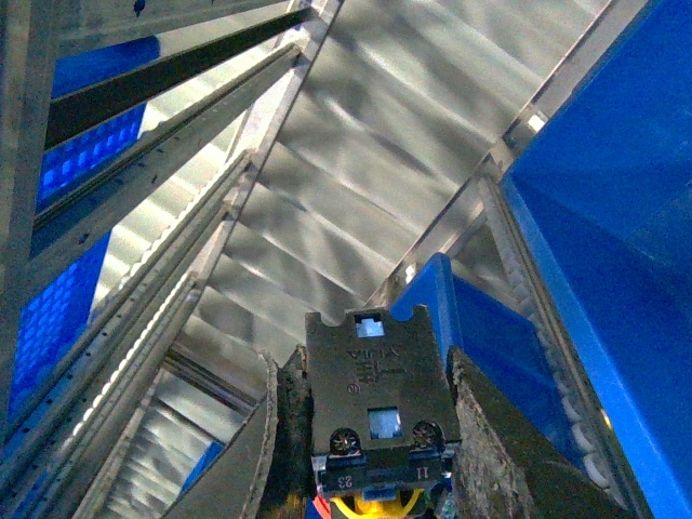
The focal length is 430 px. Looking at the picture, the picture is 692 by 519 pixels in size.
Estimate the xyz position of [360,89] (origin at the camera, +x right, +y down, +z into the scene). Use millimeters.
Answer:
(31, -371, 910)

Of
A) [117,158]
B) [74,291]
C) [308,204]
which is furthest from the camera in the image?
[308,204]

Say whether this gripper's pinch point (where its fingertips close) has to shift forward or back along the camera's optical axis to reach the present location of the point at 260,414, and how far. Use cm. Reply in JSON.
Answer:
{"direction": "back", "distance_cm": 2.8}

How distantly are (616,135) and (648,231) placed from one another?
0.111 m

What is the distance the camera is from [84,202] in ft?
0.941

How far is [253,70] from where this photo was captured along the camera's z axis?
0.637 metres

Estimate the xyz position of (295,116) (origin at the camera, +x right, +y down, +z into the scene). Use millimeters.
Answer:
(-111, -329, 957)

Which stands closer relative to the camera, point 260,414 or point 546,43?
point 260,414

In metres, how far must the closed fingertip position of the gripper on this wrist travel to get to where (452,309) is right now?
0.347

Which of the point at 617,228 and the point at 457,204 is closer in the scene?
the point at 617,228

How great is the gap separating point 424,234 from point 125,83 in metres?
0.818

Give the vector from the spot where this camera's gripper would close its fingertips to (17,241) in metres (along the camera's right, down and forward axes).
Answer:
(-0.120, -0.030, 0.045)

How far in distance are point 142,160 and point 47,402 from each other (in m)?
0.275

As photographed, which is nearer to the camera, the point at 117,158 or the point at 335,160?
the point at 117,158

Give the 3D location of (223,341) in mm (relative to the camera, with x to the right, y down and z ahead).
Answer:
(-383, 241, 1345)

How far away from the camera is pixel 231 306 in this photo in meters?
1.273

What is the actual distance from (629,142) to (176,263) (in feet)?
2.408

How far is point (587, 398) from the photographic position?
0.430 metres

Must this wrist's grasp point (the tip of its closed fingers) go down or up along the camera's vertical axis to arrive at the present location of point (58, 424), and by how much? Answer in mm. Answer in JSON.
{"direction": "down", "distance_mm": 184}

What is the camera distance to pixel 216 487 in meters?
0.060

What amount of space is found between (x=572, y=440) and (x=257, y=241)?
894 mm

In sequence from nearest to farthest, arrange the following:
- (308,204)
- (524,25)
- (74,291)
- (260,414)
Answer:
1. (260,414)
2. (74,291)
3. (524,25)
4. (308,204)

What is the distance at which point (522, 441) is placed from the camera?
6.8 cm

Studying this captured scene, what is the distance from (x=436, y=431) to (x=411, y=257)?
0.989 m

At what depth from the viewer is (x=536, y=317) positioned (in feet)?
1.765

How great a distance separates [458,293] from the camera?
0.481 m

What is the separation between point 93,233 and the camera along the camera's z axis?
296 mm
